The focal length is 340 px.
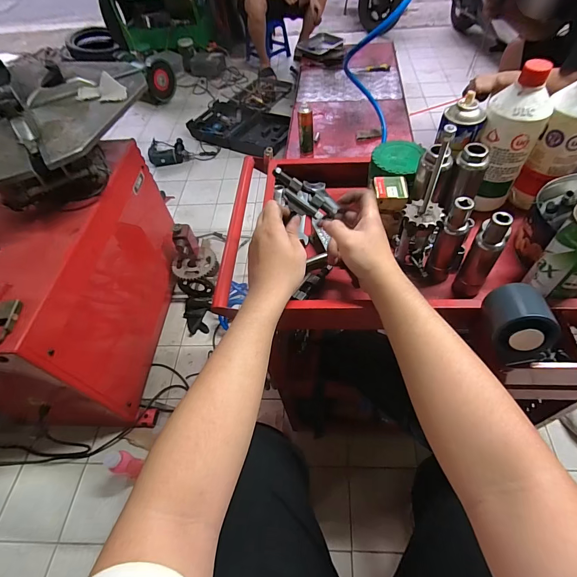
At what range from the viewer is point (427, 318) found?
36.7 centimetres

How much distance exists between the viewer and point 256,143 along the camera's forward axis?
209.9 cm

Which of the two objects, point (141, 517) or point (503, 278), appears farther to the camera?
point (503, 278)

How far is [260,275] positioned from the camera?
43.6 centimetres

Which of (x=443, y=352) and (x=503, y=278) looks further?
(x=503, y=278)

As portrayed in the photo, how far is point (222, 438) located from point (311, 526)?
0.892 feet

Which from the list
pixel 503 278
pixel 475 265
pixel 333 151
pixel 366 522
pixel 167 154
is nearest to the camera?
pixel 475 265

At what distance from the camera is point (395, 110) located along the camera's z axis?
1.908 metres

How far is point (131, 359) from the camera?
115.1cm

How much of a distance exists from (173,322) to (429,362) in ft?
3.824

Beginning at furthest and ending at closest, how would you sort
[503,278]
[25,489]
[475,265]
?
[25,489] > [503,278] > [475,265]

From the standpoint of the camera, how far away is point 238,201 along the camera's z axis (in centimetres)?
61.6

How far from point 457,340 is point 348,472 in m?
0.823

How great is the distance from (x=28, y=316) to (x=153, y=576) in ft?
2.335

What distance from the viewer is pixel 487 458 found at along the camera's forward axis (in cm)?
27.8

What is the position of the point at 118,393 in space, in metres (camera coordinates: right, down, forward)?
(-0.526, 0.329, 1.068)

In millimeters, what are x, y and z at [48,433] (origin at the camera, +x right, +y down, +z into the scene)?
(-769, 472, 1112)

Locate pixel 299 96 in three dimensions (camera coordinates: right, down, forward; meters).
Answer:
(0.081, -1.186, 2.174)

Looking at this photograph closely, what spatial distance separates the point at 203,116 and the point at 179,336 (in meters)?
1.695

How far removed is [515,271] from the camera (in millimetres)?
539

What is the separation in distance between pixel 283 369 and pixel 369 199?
0.431 meters

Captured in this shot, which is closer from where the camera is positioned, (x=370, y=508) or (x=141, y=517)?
(x=141, y=517)

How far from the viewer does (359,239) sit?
43.1 cm
